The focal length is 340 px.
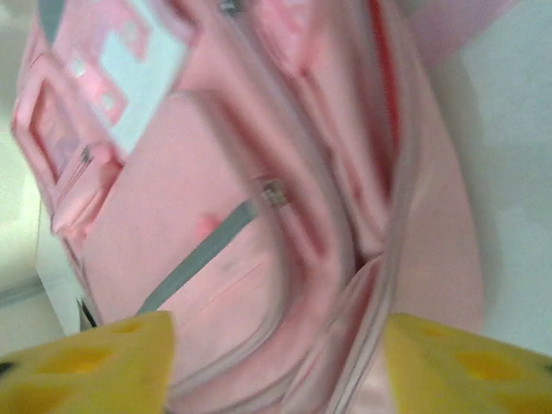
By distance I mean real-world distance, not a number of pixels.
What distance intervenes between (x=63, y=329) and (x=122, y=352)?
0.933 meters

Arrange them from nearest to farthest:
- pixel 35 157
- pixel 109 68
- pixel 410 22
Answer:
pixel 410 22 < pixel 109 68 < pixel 35 157

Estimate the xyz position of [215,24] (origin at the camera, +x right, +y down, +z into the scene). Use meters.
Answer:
(-0.030, -0.093, 0.172)

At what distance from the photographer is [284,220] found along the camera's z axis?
149 mm

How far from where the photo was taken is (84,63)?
0.780 ft

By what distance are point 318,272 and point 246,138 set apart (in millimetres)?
71

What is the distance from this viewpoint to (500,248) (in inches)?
6.22

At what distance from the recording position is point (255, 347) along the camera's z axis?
167mm

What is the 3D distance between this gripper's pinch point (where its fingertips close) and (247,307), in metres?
0.069

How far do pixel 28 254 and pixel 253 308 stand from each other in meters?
0.872

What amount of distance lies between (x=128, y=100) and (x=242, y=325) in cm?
16.7

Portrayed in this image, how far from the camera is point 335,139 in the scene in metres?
0.139

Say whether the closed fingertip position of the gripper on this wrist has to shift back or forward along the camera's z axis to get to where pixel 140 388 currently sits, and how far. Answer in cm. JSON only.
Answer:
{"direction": "back", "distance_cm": 2.1}

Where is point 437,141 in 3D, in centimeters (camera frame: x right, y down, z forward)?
(6.5, -2.5, 13.2)

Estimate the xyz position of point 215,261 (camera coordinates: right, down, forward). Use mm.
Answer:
(-29, 28, 168)

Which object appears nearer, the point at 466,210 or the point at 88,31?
the point at 466,210

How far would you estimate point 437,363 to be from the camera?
65 millimetres

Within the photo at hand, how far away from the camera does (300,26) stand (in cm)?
14.1

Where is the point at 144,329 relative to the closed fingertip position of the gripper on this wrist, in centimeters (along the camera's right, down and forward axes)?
(-3.2, -0.5, -1.5)

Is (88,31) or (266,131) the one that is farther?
(88,31)

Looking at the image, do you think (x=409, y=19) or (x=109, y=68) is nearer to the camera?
(x=409, y=19)

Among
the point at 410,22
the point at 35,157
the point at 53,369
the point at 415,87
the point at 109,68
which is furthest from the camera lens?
the point at 35,157

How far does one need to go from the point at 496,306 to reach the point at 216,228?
142 millimetres

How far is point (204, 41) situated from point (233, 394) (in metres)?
0.198

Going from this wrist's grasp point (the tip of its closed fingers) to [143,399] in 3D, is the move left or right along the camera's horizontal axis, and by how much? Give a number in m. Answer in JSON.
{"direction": "left", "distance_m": 0.030}

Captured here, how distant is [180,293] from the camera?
0.645ft

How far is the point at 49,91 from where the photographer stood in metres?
0.303
